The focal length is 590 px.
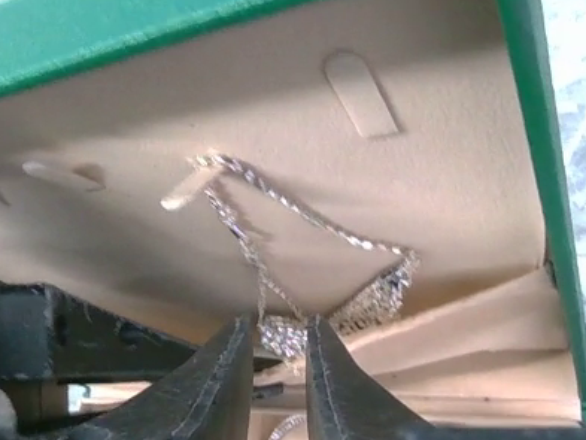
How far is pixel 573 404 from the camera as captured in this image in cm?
18.5

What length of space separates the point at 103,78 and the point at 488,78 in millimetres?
74

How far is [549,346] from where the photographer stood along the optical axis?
18.9 centimetres

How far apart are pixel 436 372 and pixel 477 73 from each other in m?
0.130

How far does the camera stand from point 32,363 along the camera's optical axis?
128mm

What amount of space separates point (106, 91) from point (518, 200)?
3.64 inches

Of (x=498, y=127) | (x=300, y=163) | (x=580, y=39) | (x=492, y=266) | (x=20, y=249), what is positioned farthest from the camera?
(x=580, y=39)

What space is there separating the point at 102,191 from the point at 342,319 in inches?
3.51

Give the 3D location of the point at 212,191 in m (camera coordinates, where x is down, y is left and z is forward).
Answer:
(-0.007, 0.020, 0.149)

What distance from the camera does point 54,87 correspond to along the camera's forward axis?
0.407 ft

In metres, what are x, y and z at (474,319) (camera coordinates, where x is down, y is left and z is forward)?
(0.030, -0.055, 0.176)

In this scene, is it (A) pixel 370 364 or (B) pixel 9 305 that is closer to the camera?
(B) pixel 9 305

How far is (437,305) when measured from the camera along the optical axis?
0.591 ft

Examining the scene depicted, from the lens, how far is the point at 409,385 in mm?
215

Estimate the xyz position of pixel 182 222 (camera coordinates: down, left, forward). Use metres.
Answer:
(0.001, 0.031, 0.167)

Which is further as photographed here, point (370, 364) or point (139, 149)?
point (370, 364)

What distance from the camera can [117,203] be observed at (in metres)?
0.163

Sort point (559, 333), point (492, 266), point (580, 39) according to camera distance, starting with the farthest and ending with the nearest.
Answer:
point (580, 39), point (559, 333), point (492, 266)

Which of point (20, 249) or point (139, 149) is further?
point (20, 249)

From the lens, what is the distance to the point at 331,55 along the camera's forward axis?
4.15 inches

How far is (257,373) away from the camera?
8.27 inches

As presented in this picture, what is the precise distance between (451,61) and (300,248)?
0.259 ft

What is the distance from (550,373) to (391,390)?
0.060 m
